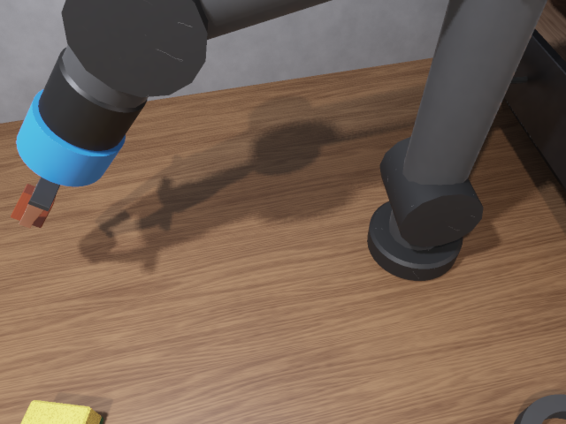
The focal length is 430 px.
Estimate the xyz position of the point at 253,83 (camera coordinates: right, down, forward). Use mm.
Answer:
(-57, -250, 832)

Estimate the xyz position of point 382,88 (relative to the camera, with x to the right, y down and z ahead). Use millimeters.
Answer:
(187, -232, 806)

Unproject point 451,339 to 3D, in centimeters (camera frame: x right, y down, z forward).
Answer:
(19.0, 14.4, 48.3)

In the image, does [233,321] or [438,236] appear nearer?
[438,236]

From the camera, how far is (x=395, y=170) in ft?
1.576

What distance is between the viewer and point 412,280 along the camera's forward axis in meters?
0.530

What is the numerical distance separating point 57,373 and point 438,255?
45.8cm

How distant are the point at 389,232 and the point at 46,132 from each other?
39.0cm

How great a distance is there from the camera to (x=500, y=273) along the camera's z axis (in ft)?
1.758

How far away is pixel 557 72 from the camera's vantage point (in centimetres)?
47.7

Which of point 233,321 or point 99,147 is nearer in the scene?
point 99,147

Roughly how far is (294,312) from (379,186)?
0.242 meters

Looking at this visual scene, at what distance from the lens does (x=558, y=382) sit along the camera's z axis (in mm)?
448

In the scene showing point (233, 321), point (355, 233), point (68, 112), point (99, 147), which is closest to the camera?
point (68, 112)

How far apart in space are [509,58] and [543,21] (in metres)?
0.510

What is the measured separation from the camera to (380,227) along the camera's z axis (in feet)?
1.797

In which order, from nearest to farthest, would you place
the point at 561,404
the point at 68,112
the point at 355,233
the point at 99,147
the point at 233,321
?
the point at 68,112, the point at 99,147, the point at 561,404, the point at 233,321, the point at 355,233

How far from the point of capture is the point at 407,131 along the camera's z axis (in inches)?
28.46

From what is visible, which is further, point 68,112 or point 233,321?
point 233,321

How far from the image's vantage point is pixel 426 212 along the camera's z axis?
0.444 metres

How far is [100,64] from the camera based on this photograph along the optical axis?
0.931 feet

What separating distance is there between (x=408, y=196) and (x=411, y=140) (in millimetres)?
59

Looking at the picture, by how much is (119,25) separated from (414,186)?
0.314 metres
